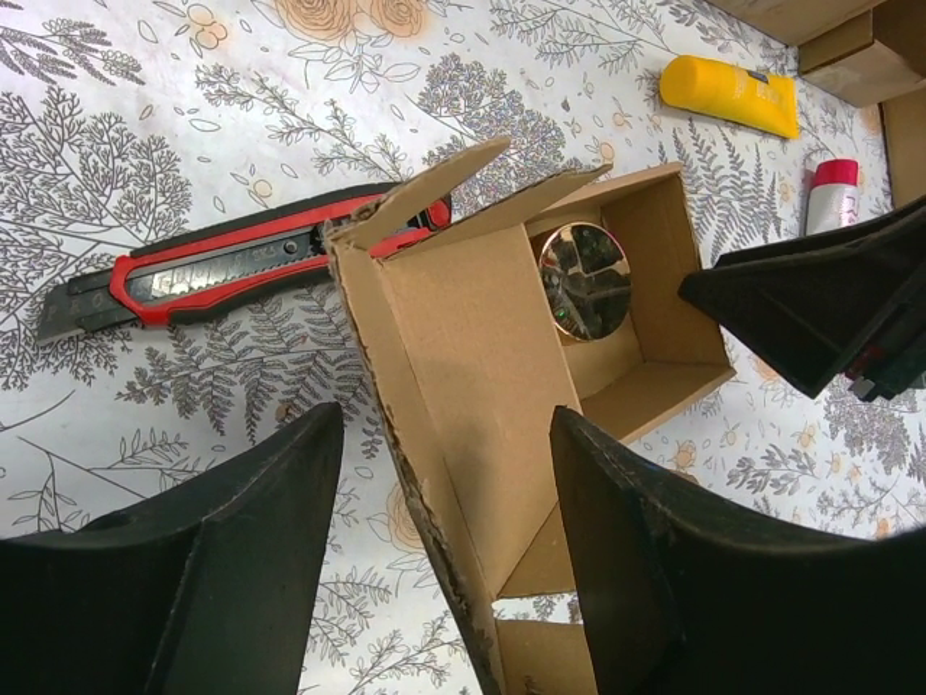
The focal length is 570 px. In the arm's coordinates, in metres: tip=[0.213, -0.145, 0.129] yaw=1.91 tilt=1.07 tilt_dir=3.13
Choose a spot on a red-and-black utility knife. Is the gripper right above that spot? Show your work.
Red-and-black utility knife: pixel (188, 278)
Spot straight below the gripper: (445, 421)
Error right in the image: about -0.053 m
Error up in the image: about 0.051 m
Image right, in the arm's axes = (cos(yaw), sin(yaw)) = (cos(1.91), sin(1.91)) = (-0.333, 0.943)
Image up, in the arm's axes = (-sin(yaw), cos(yaw)) = (-0.943, -0.333)
Move = error right * image right + error up * image up = -0.053 * (-0.333, 0.943) + 0.051 * (-0.943, -0.333) = (-0.030, -0.067) m
Target = tip + move = (0.213, -0.145) + (-0.030, -0.067) = (0.183, -0.212) m
Distance to move = sqrt((-0.030)^2 + (-0.067)^2) = 0.073 m
Lined up (within 0.02 m)? 0.073 >= 0.02, so no
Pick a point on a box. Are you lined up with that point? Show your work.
Box: pixel (468, 361)
Spot straight below the gripper: (445, 421)
Error right in the image: about 0.012 m
Error up in the image: about 0.017 m
Image right, in the arm's axes = (cos(yaw), sin(yaw)) = (cos(1.91), sin(1.91)) = (-0.333, 0.943)
Image up, in the arm's axes = (-sin(yaw), cos(yaw)) = (-0.943, -0.333)
Move = error right * image right + error up * image up = 0.012 * (-0.333, 0.943) + 0.017 * (-0.943, -0.333) = (-0.020, 0.006) m
Target = tip + move = (0.213, -0.145) + (-0.020, 0.006) = (0.193, -0.139) m
Distance to move = sqrt((-0.020)^2 + 0.006^2) = 0.021 m
Lined up (within 0.02 m)? 0.021 >= 0.02, so no
